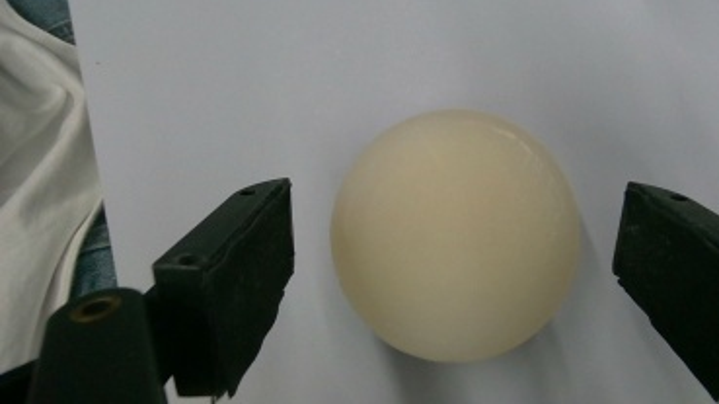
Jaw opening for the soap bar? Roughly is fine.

64 mm

